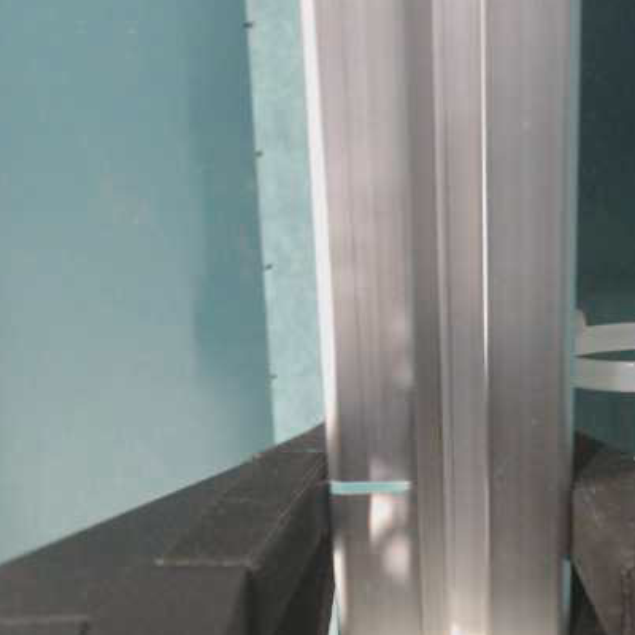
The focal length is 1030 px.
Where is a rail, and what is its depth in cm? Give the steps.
Location: (443, 186)
Edges: (324, 365), (570, 365)
Size in the image = 570 - 324 = 246 px
True size ~ 2.8 cm
Depth = focal length * true size / size in the image = 1030 * 2.8 / 246 = 11.7 cm
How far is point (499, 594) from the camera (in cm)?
12.5
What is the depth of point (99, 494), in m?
0.195
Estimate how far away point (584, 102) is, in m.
0.174
